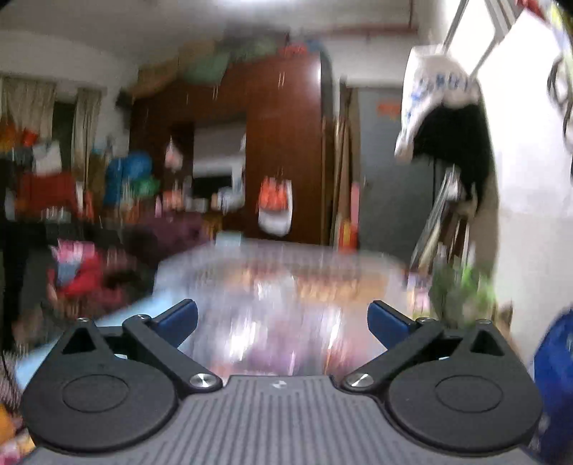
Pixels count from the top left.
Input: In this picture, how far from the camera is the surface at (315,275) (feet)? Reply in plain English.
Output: From where the picture was taken, the surface at (315,275) is about 1.3 ft away.
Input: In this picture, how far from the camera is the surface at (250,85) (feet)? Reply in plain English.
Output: From where the picture was taken, the surface at (250,85) is about 7.9 ft away.
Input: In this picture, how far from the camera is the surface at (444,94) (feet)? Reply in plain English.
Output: From where the picture was taken, the surface at (444,94) is about 3.1 ft away.
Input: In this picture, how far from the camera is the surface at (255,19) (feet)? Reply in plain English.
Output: From where the picture was taken, the surface at (255,19) is about 7.9 ft away.
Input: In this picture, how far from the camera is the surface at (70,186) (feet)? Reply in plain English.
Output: From where the picture was taken, the surface at (70,186) is about 7.8 ft away.
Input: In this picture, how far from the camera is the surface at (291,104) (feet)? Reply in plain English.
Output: From where the picture was taken, the surface at (291,104) is about 7.6 ft away.
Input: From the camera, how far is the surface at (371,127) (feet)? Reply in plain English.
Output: Measured from the camera, the surface at (371,127) is 7.9 ft away.
